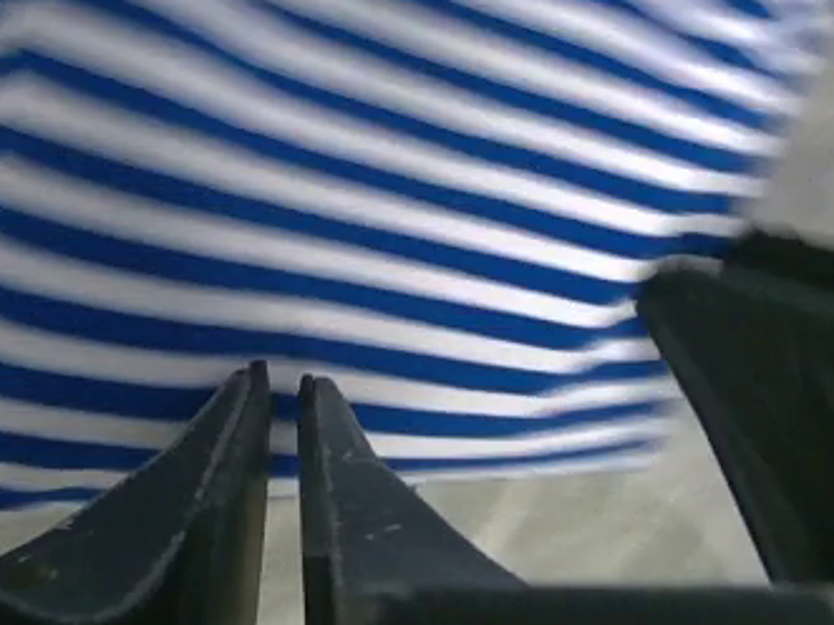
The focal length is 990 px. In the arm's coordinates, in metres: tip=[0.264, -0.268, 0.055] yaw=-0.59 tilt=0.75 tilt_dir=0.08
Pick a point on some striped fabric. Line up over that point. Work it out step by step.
Striped fabric: at (343, 11)
Spot straight below the gripper: (189, 318)
Error right in the image ≈ 0.033 m
Error up in the image ≈ 0.049 m
Image right, in the arm's axes = (cos(yaw), sin(yaw)) = (cos(-0.59), sin(-0.59)) = (0.831, -0.556)
Image up, in the arm's axes = (-sin(yaw), cos(yaw)) = (0.556, 0.831)
Move = error right × image right + error up × image up = 0.033 × (0.831, -0.556) + 0.049 × (0.556, 0.831) = (0.055, 0.022) m
New position = tip + move = (0.264, -0.268) + (0.055, 0.022) = (0.319, -0.246) m
Distance to move = √(0.055² + 0.022²) = 0.059 m
Already lined up (within 0.02 m)? 0.059 ≥ 0.02, so no
